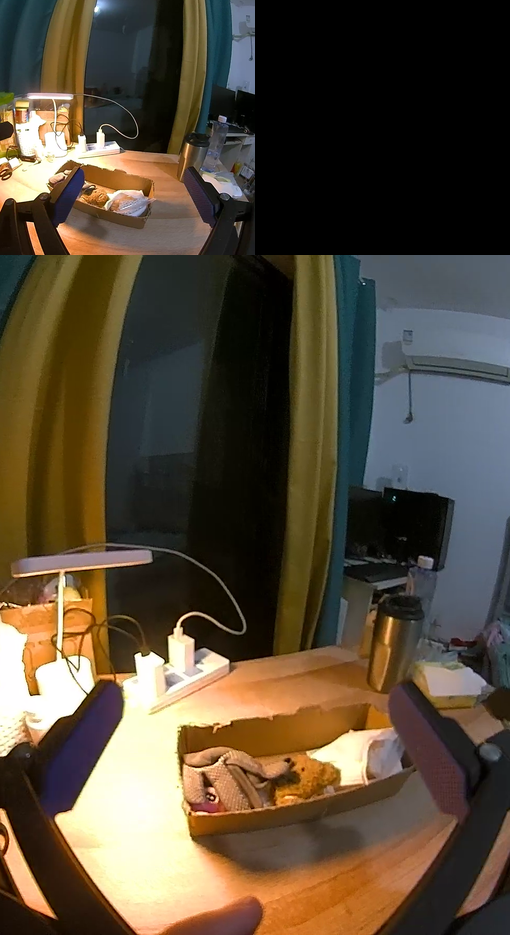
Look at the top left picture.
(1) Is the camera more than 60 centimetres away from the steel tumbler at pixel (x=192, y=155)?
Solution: no
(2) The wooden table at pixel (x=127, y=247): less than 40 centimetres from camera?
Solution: yes
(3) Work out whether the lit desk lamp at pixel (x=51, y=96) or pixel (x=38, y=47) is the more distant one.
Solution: pixel (x=38, y=47)
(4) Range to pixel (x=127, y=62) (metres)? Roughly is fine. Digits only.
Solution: 0.87
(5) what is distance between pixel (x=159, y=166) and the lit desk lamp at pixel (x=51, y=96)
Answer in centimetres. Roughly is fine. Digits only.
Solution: 46
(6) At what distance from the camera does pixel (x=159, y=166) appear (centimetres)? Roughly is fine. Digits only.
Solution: 52
